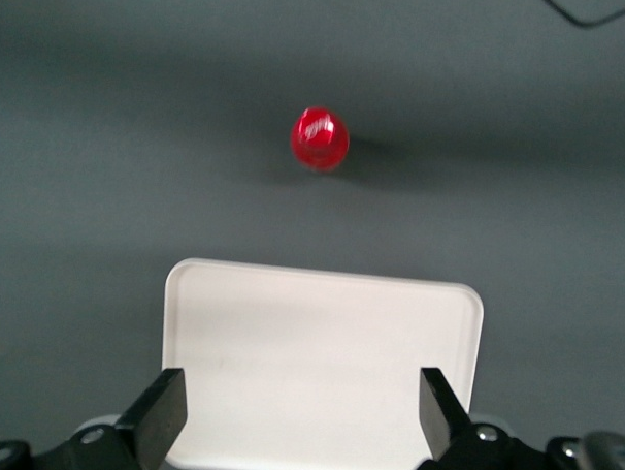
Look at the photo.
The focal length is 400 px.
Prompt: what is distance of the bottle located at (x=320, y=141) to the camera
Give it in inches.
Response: 12.9 in

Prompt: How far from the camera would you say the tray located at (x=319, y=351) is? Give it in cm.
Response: 48.3 cm

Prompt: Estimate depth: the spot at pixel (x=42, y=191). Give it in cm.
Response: 47.8 cm

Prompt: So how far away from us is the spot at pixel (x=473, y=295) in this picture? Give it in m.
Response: 0.469 m

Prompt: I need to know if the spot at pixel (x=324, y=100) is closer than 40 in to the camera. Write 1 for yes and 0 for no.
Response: 1

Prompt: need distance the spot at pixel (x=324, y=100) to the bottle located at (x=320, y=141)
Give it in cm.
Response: 14.9 cm

